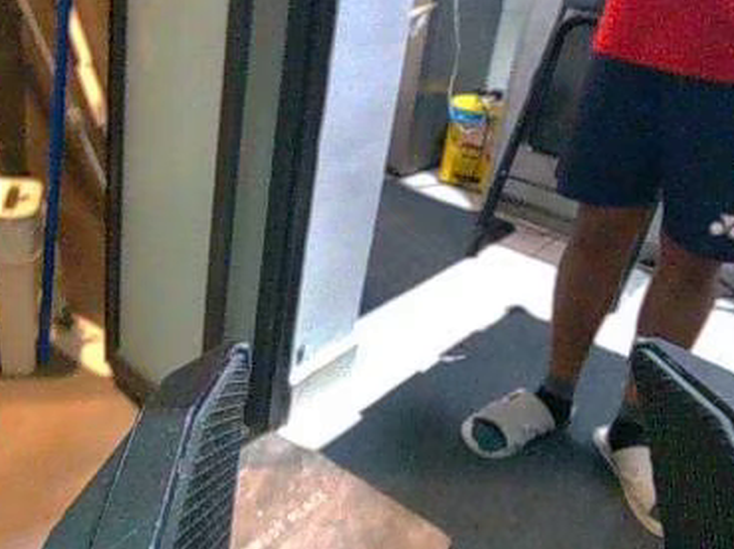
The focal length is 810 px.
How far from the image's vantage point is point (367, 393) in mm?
1462

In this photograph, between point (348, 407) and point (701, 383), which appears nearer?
point (701, 383)

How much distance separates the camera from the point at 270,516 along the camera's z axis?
1.17 meters

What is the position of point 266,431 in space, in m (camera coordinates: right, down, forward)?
(-0.163, 0.257, 1.327)

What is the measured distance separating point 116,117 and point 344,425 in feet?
2.05

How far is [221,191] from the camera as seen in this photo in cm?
107.8

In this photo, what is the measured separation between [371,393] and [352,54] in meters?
0.62

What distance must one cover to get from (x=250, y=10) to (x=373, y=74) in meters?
0.28

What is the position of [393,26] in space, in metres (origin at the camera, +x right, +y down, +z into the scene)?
(0.043, -0.383, 1.226)

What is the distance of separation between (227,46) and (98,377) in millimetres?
681

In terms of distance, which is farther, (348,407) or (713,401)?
(348,407)

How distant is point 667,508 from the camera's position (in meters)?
0.10

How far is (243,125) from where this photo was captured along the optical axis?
1.06 meters

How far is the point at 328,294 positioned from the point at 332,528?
0.38m

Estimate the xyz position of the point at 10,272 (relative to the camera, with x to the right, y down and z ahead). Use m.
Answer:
(-0.591, -0.004, 1.324)

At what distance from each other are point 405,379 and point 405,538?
0.39m

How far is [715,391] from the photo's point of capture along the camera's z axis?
90 millimetres

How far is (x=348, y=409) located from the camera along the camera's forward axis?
141.4cm

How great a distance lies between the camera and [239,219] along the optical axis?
1.14m

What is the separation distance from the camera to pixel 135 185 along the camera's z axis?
121.5 cm
